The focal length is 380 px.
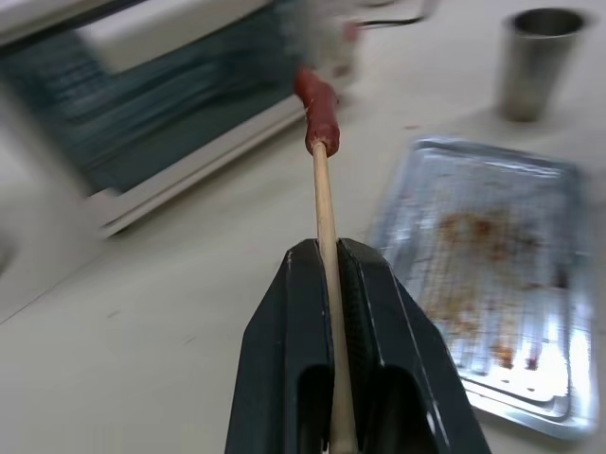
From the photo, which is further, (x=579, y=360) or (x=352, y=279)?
(x=579, y=360)

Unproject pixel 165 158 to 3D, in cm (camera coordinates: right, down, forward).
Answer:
(-11.9, -6.0, 32.6)

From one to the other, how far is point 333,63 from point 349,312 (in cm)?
34.7

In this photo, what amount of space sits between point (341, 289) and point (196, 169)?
0.29 metres

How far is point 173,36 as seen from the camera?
256mm

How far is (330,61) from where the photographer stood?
366mm

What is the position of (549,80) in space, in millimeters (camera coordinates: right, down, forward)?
(223, -132, 332)

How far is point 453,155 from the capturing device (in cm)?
34.8

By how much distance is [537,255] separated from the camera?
26.2 centimetres

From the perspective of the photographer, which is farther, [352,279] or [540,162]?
[540,162]

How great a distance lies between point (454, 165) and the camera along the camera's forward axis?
1.112 feet

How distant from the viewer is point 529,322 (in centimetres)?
23.2

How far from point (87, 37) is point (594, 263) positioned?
357 millimetres

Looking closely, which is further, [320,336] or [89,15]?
[89,15]

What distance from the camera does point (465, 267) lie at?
0.875 ft

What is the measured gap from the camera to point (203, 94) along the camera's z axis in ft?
1.05

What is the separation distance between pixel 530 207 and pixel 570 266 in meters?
0.06
